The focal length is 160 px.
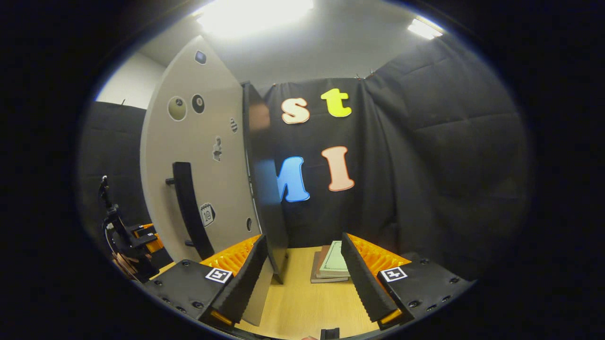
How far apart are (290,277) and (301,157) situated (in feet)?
2.502

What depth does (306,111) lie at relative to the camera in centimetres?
95.5

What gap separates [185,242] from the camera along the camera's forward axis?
161 millimetres

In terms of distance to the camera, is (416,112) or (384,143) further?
(384,143)

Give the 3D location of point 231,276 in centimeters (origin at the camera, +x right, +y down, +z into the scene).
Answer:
(-4.4, 7.2, 6.4)

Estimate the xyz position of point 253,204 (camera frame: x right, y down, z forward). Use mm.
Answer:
(-155, 107, 438)

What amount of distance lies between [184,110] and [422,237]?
3.601 ft

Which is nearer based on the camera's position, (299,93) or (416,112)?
(416,112)

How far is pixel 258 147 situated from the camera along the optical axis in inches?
19.84

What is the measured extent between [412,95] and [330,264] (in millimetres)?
1064

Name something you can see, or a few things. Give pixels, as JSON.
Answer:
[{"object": "wooden table", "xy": [303, 302]}]

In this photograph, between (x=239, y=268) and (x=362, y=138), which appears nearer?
(x=239, y=268)

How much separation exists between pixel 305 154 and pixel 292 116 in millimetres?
314

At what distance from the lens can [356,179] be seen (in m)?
0.908

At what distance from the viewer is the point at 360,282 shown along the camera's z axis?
0.074 metres

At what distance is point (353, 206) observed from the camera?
0.896 meters

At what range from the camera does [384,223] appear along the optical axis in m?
0.833

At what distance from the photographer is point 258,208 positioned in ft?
1.432
